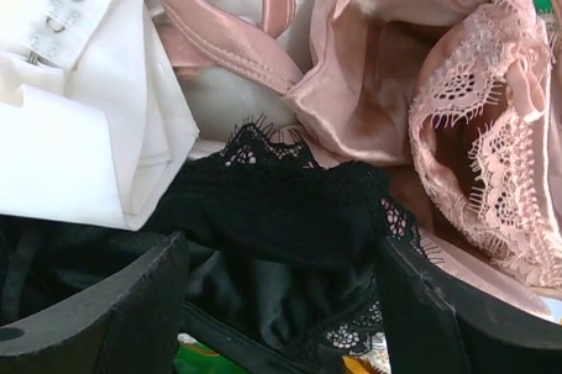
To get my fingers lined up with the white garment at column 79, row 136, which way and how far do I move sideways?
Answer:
5.8 cm to the left.
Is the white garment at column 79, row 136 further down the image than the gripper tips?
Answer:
No.
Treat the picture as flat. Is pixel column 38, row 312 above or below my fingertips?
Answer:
Below.
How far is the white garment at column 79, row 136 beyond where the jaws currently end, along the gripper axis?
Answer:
Approx. 1.8 cm.
